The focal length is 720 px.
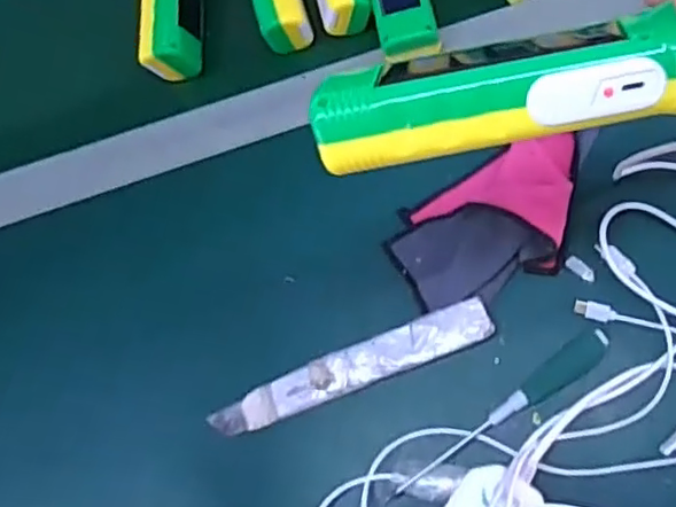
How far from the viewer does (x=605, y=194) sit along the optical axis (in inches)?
17.47

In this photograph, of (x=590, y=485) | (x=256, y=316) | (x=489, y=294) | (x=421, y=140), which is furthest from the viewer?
(x=256, y=316)

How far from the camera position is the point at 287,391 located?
0.472 metres

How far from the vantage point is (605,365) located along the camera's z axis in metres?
0.422

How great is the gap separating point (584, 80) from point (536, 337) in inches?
9.44

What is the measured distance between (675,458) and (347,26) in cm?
36.5

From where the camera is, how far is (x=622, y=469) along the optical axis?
40.8 cm

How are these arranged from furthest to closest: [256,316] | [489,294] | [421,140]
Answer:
[256,316] → [489,294] → [421,140]

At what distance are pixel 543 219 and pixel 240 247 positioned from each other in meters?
0.204

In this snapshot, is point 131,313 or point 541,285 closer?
point 541,285

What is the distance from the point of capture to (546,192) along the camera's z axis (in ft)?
1.451

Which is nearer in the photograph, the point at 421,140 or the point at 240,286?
the point at 421,140

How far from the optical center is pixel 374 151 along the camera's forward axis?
10.25 inches

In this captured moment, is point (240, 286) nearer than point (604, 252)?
No

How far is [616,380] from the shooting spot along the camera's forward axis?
0.417 metres

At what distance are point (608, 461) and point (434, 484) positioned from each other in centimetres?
10.0

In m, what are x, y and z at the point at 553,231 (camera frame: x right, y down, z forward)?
(0.135, -0.013, 0.436)

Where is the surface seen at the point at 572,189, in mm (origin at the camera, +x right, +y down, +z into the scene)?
(152, -40, 446)

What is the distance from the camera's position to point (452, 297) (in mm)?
454

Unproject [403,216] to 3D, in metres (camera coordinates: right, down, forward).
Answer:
(0.046, -0.025, 0.487)

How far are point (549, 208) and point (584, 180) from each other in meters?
0.035

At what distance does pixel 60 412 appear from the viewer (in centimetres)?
47.6

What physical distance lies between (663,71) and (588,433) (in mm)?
257
